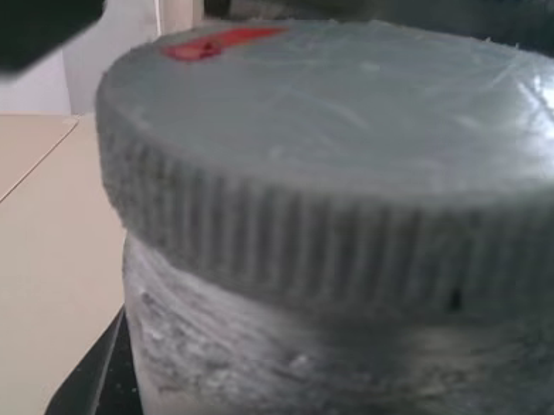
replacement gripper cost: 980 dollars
[request] Which lies at a shorter distance from the camera: the spot at (x=65, y=407) or the spot at (x=19, y=266)? Answer in a sentence.
[reply] In this photo, of the spot at (x=65, y=407) and the spot at (x=19, y=266), the one closer to the camera is the spot at (x=65, y=407).
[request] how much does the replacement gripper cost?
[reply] the replacement gripper costs 980 dollars.
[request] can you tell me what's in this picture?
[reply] it's a close-up of a container with a scuffed grey ridged lid that has a red mark on top, with a beige surface behind it.
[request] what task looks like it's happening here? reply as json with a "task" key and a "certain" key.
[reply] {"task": "possibly gripping or twisting the lid of a container", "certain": false}
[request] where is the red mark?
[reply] the red mark is on top of the grey lid.
